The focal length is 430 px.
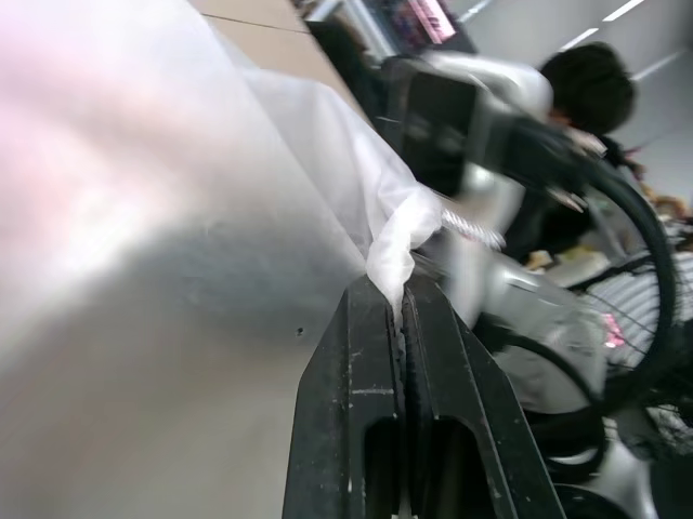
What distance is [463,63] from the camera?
13.6 cm

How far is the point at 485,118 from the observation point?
4.98 inches

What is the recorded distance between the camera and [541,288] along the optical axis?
19.8cm

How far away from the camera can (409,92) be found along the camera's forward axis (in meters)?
0.135

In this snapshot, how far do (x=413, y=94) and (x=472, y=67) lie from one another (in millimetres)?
21

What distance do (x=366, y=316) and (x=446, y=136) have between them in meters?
0.086

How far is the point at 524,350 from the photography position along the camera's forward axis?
0.646 ft

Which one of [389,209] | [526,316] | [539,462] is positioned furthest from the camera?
[526,316]

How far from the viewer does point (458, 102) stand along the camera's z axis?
132mm

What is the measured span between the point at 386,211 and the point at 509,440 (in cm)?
6.7

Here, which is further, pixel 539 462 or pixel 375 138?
pixel 375 138

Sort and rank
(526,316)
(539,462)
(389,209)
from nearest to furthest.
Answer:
1. (539,462)
2. (389,209)
3. (526,316)

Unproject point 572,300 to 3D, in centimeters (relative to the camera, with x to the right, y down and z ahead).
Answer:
(11.0, 1.9, 20.6)

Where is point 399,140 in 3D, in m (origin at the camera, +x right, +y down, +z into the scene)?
(0.017, -0.039, 0.136)

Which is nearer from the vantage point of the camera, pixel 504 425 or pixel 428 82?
pixel 504 425

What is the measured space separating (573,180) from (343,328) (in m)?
0.086

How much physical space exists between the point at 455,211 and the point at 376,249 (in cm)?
6.5

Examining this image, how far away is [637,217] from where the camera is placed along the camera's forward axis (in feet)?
0.436

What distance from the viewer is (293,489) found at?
0.054 metres

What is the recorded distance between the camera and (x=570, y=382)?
203 mm

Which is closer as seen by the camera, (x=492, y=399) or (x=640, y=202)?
(x=492, y=399)

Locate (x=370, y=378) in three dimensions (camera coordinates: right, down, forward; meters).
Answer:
(0.004, 0.017, 0.062)
